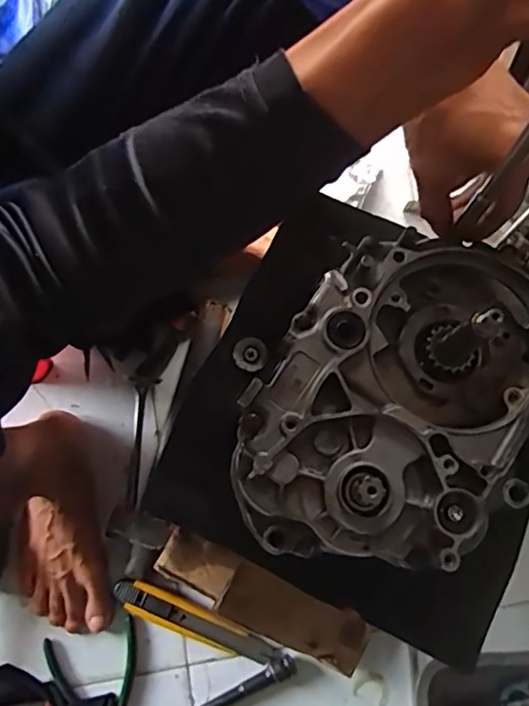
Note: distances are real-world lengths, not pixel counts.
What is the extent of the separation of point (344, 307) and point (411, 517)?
13.8 centimetres

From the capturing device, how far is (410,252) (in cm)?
38.8

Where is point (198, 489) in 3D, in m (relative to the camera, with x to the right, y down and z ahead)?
(-0.052, 0.109, 0.456)

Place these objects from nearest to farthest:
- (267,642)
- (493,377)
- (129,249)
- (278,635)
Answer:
(129,249), (493,377), (278,635), (267,642)

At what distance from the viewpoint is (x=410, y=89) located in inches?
8.56

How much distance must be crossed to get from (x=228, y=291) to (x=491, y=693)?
52.2 centimetres

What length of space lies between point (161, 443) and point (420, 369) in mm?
358

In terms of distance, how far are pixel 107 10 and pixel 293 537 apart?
40.2cm

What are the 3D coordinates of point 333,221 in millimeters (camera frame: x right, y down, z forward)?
(61, -117, 513)

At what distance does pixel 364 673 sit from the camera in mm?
601

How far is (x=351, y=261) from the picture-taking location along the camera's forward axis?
0.405 metres

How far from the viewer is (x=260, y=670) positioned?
587 mm

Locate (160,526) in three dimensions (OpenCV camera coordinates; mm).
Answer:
(-110, 184, 607)

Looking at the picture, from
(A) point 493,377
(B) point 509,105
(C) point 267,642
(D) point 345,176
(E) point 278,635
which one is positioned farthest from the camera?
(D) point 345,176

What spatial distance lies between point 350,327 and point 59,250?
0.186 metres

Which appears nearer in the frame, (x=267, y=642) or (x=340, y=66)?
(x=340, y=66)

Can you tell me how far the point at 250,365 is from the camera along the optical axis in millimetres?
479

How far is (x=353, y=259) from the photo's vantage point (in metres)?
0.405

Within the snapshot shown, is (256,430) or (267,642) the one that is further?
(267,642)

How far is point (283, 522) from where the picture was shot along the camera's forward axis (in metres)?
0.365

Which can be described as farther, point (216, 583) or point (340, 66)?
point (216, 583)

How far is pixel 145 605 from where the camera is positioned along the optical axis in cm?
59.3

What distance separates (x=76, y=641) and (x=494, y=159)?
0.589 meters
